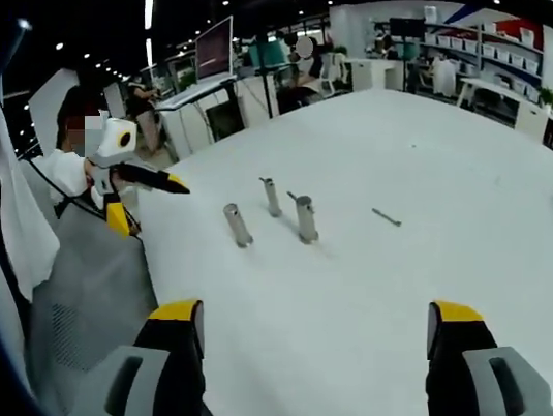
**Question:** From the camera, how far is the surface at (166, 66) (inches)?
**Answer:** Looks like 157.9 in.

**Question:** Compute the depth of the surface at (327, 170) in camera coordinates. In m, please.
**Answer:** 0.410 m, roughly.

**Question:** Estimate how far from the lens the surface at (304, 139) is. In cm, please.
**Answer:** Depth: 54.1 cm.

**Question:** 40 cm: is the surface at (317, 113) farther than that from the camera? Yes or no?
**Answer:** yes

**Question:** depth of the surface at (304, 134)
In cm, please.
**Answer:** The camera is 57.2 cm from the surface at (304, 134).

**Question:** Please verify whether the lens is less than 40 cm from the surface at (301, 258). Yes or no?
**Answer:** yes

